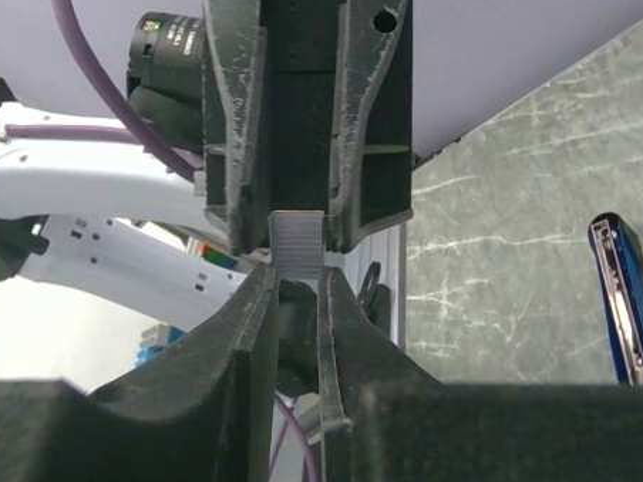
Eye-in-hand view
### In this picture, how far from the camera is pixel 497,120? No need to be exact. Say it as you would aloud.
Sixty-six centimetres

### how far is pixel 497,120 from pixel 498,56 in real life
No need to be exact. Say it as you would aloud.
Seven centimetres

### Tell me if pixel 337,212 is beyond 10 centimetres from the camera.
Yep

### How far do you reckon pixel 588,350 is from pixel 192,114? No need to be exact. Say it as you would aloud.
Thirty-four centimetres

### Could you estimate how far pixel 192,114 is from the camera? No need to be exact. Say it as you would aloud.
Thirty centimetres

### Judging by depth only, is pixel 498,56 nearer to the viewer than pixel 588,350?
Nope

